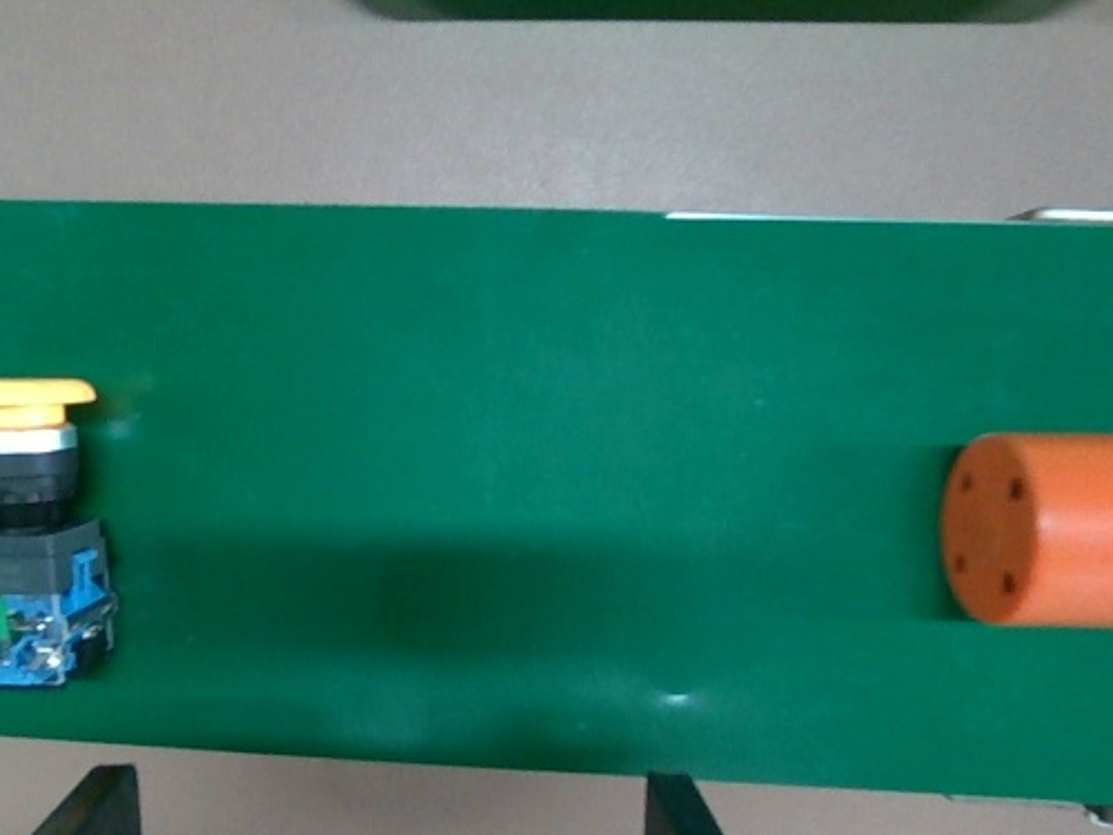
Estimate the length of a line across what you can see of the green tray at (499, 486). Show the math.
Physical size ~ 14.5 cm
Edges: (445, 759), (458, 212)
Size in the image = sqrt((458 - 445)**2 + (759 - 212)**2) = 547 px
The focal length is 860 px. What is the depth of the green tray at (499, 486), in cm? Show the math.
Distance from the camera = focal length * physical size / size in the image = 860 * 14.5 / 547 = 22.8 cm
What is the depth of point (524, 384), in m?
0.223
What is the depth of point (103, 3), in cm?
29.0
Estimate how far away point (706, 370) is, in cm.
22.0
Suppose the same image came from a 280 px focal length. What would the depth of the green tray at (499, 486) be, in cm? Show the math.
Distance from the camera = focal length * physical size / size in the image = 280 * 14.5 / 547 = 7.4 cm
